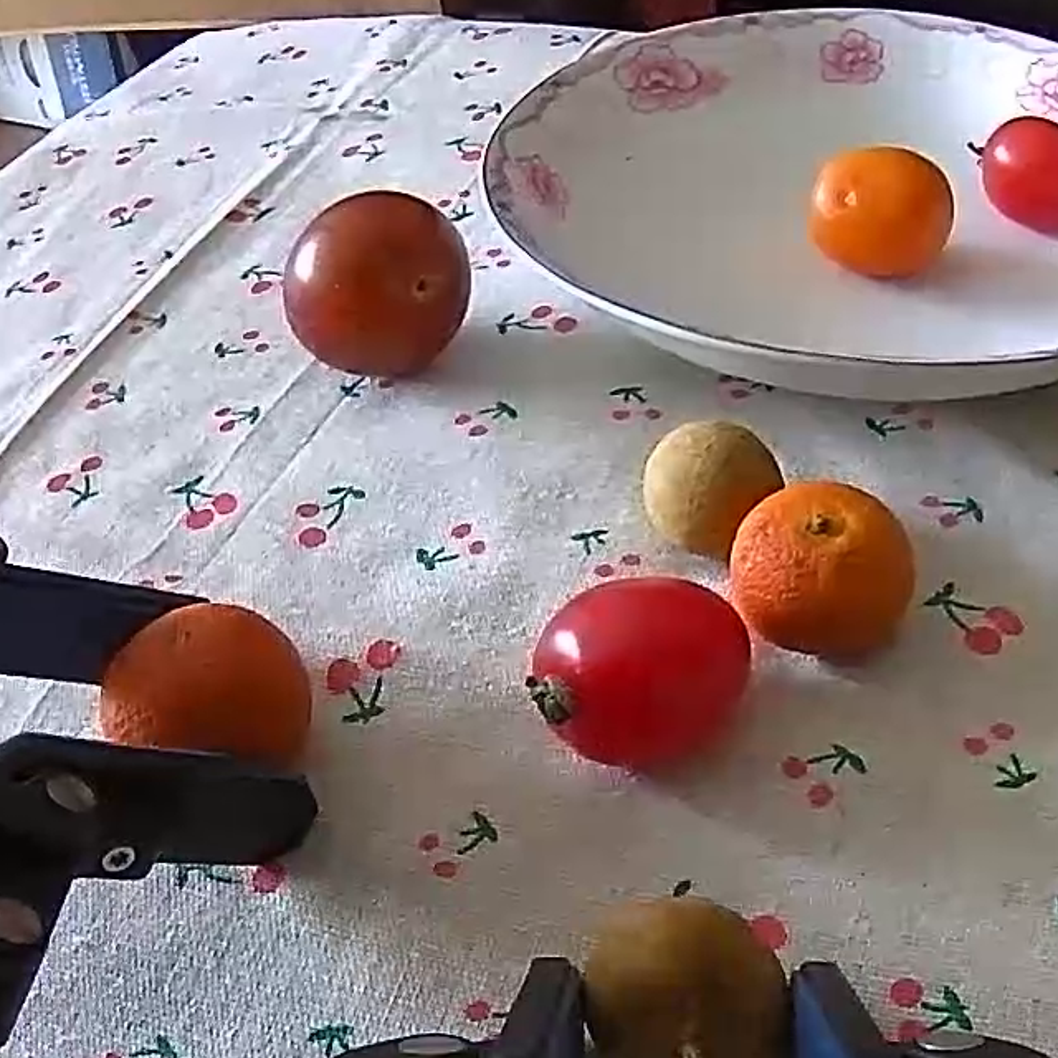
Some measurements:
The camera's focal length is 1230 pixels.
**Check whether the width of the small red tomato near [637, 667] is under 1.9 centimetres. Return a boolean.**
false

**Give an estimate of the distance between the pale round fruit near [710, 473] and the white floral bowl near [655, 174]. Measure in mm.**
130 millimetres

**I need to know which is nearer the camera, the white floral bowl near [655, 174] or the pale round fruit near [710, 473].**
the pale round fruit

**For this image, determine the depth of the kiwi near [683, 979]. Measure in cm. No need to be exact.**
13 centimetres

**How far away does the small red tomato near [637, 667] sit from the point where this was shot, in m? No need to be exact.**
0.18 metres

